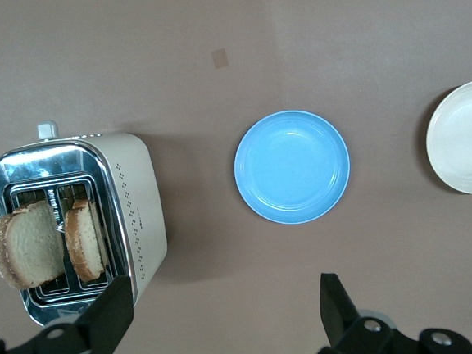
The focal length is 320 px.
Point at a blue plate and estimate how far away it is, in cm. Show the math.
Location: (292, 159)
Edge pixels: (234, 167), (349, 167)
Size in pixels = 349 - 234 = 115 px
True size ~ 19.9 cm
Distance = focal length * true size / size in pixels = 320 * 19.9 / 115 = 55.4 cm
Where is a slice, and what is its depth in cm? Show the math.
Location: (28, 245)
Edge pixels: (15, 211), (40, 285)
Size in pixels = sqrt((40 - 15)**2 + (285 - 211)**2) = 78 px
True size ~ 9.6 cm
Distance = focal length * true size / size in pixels = 320 * 9.6 / 78 = 39.4 cm
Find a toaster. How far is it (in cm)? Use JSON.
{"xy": [104, 169], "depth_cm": 39.1}
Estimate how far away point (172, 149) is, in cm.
56.7
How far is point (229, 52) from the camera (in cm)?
54.4
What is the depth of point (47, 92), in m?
0.554
